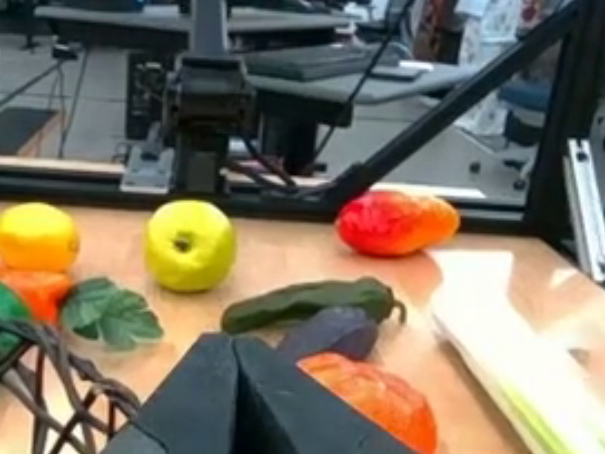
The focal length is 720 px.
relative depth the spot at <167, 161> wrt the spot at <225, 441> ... 759 mm
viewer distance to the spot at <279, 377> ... 90 mm
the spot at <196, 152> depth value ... 750 mm
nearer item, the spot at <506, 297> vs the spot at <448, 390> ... The spot at <448, 390>
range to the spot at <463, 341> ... 521 mm
